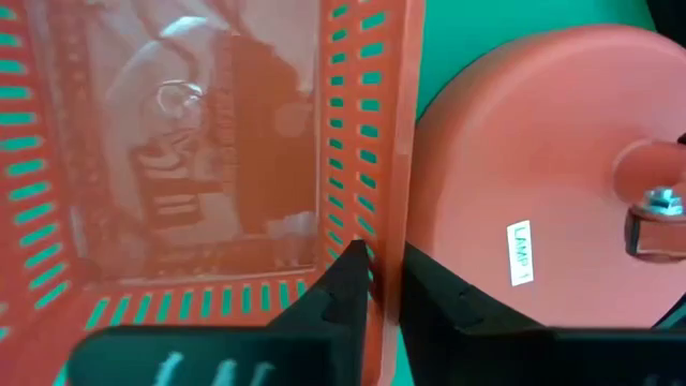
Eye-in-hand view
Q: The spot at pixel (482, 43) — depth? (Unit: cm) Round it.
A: 15 cm.
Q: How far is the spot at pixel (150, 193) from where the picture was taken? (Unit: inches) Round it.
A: 5 in.
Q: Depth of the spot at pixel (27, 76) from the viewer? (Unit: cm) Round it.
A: 11 cm.
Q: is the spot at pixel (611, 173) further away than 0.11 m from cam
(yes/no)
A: Yes.
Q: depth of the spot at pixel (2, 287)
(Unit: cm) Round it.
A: 10 cm.
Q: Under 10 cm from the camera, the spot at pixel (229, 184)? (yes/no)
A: No.
